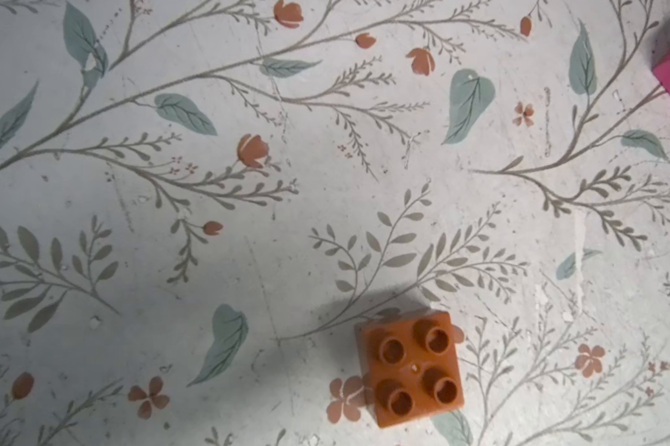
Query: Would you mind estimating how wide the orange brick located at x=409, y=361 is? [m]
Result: around 0.033 m
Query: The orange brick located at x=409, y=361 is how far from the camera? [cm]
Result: around 14.8 cm
